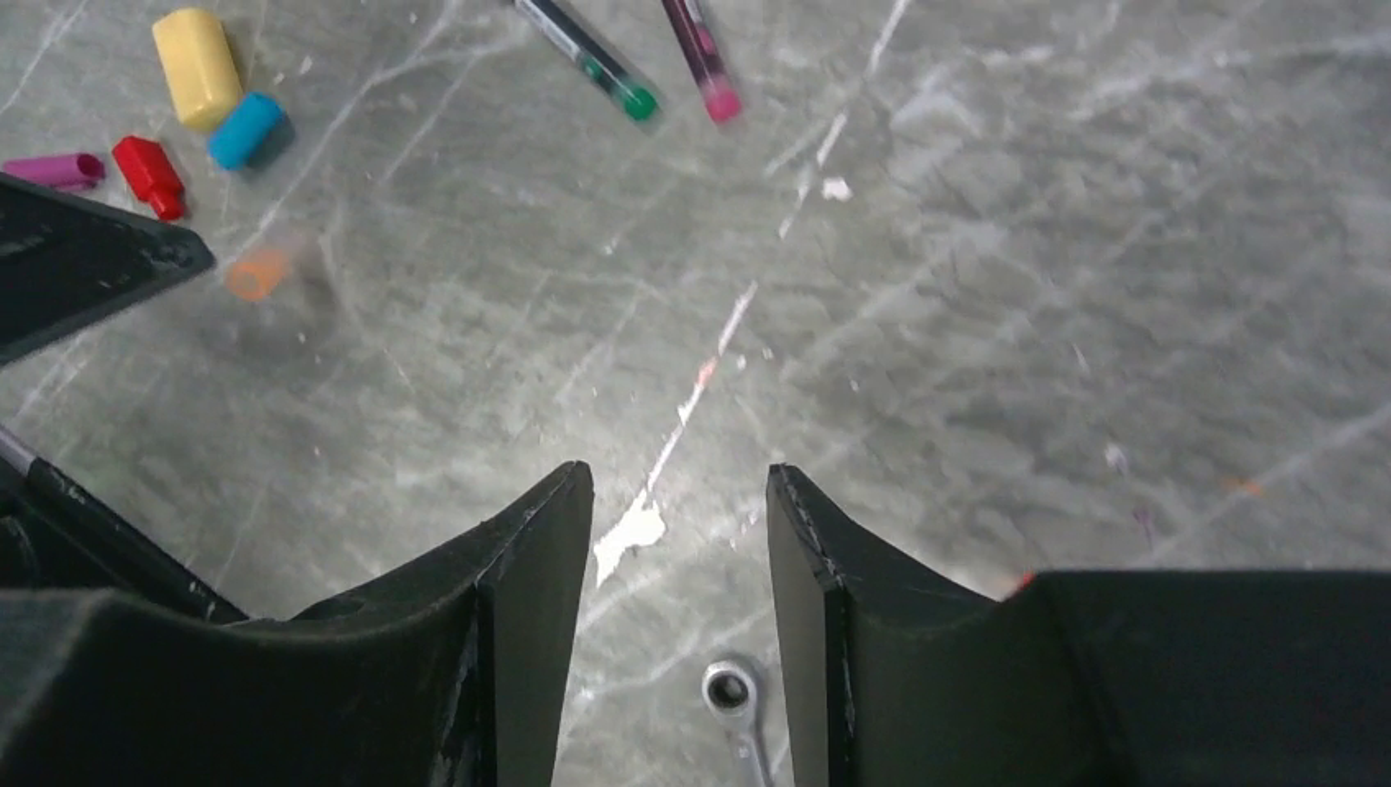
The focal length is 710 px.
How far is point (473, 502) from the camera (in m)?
0.259
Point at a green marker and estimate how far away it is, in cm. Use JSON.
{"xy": [611, 77], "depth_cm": 22.5}
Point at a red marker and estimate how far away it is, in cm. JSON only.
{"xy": [156, 187], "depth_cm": 27.7}
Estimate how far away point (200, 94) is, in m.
0.257
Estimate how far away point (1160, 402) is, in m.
0.197
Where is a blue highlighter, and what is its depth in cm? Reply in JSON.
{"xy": [258, 113], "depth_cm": 26.0}
